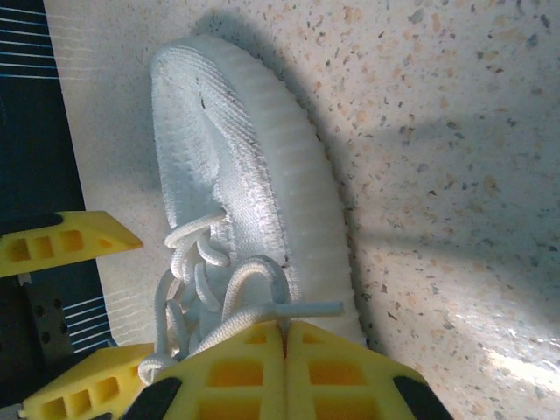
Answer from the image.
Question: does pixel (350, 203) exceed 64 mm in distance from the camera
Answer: Yes

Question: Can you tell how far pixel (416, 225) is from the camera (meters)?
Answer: 0.109 m

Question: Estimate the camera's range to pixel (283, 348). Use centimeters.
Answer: 7.6 cm

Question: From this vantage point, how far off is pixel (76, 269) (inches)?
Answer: 26.3 in

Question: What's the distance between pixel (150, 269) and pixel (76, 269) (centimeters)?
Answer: 41.1 cm

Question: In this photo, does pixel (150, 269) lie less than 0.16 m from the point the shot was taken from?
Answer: No

